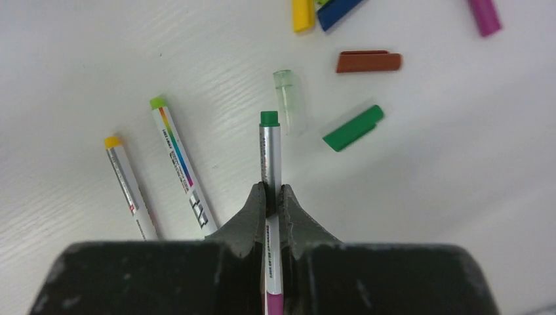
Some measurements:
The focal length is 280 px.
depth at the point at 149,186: 7.9 inches
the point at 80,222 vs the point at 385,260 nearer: The point at 385,260
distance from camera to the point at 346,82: 7.5 inches
